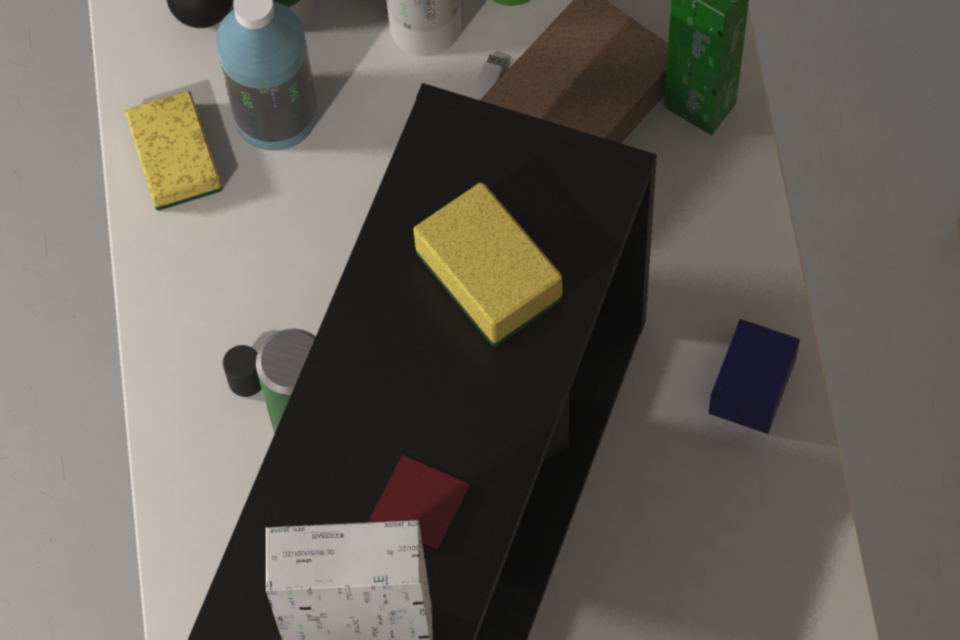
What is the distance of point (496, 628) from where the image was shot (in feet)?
6.511

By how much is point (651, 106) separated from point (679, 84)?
50 millimetres

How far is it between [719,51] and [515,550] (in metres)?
0.414

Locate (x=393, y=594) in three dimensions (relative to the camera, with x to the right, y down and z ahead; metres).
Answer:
(-0.051, 0.162, 1.559)

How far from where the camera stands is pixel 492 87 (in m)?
2.141

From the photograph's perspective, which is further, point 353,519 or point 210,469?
point 210,469

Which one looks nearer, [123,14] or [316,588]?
[316,588]

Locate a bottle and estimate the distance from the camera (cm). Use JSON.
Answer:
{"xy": [267, 74], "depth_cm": 205.8}

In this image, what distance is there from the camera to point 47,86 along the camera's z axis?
3.119 meters

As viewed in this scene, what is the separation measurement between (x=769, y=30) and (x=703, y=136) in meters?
0.988

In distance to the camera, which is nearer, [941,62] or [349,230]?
[349,230]

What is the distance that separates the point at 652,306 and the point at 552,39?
0.238m

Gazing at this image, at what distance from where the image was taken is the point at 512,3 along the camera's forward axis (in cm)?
221.6

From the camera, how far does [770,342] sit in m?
2.040

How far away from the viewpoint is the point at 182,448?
2.065m

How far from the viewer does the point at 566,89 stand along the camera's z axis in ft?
7.015

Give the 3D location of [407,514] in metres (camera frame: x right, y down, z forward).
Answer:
(-0.047, 0.127, 1.733)

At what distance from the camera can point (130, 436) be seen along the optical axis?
207.0 centimetres
